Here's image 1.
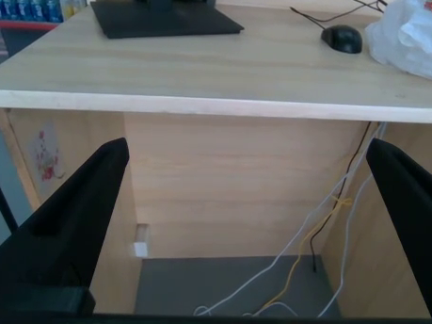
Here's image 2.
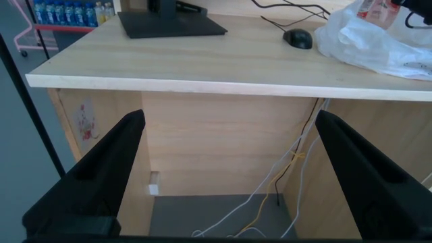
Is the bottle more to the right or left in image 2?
Left

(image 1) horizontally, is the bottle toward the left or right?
Left

